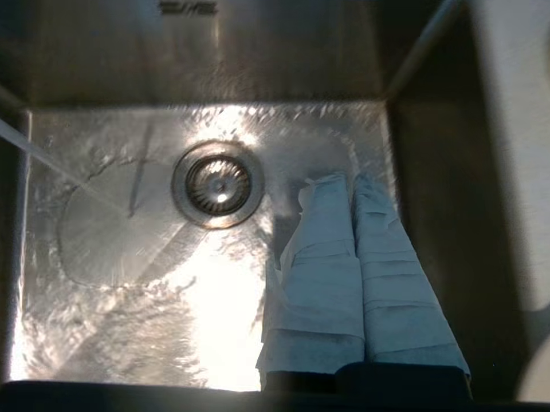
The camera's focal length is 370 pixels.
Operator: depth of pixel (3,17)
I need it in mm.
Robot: 346
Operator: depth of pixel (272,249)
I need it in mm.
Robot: 475
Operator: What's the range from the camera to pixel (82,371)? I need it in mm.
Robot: 442
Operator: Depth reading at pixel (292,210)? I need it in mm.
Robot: 485
